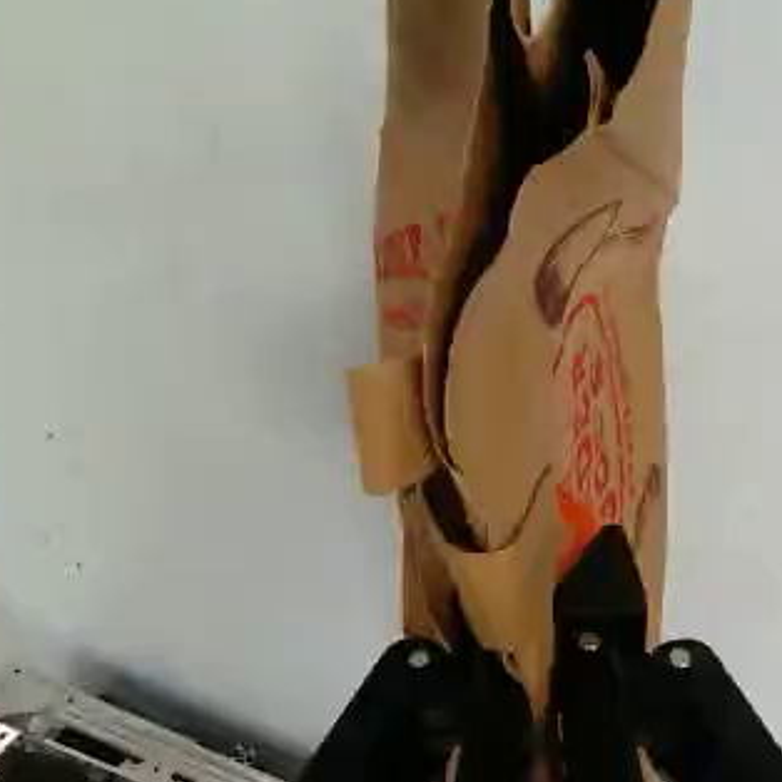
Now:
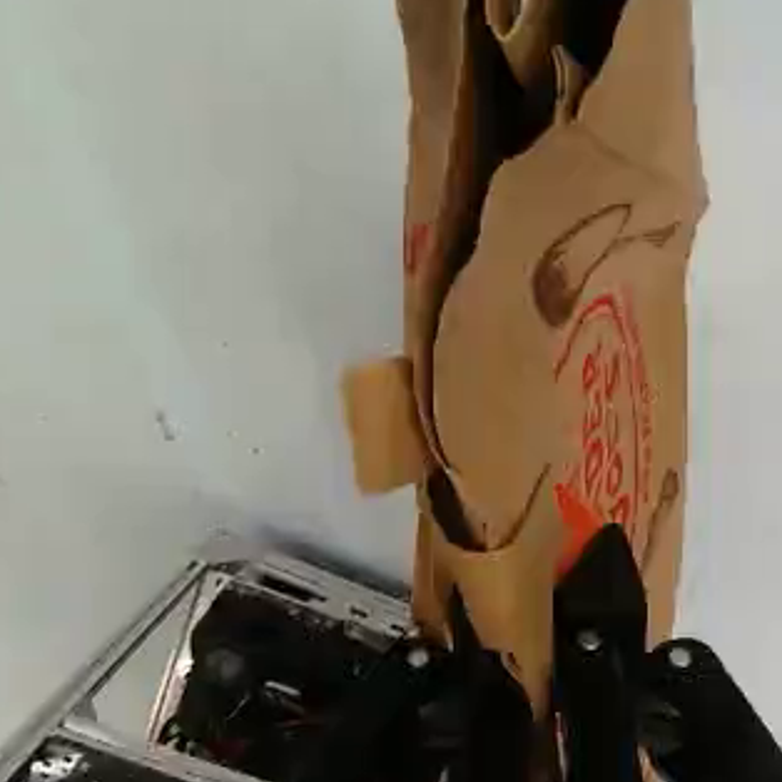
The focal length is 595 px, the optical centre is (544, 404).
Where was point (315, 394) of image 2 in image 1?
[157, 507]
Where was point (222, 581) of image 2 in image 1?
[7, 736]
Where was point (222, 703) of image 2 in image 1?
out of view
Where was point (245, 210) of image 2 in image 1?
[88, 289]
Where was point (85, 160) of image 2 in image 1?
out of view
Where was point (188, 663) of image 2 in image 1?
out of view
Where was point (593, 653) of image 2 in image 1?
on the gripper
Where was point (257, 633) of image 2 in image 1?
out of view
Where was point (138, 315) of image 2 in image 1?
out of view
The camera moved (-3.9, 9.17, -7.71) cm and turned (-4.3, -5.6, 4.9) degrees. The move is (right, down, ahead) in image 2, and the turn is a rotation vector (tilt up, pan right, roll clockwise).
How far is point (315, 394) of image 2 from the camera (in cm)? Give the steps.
In image 1: (157, 507)
Lens distortion: small
With the camera's turn undone = (157, 507) rotated by (4.3, 5.6, -4.9) degrees = (246, 485)
Shift in y = 485 − 394 = 91 px
Pixels from centre = 485 − 404 = 81 px
Depth = (focal length × move down − pixels from centre × move ahead) ÷ shift = (595 × 9.17 − 81 × (-7.71)) ÷ 91 = (5456.15 − (-624.51)) ÷ 91 = 6080.66 ÷ 91 = 66.8 cm
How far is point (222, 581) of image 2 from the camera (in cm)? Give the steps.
In image 1: (7, 736)
Lens distortion: too large to triangulate
Depth by eye ≈ 64.2 cm
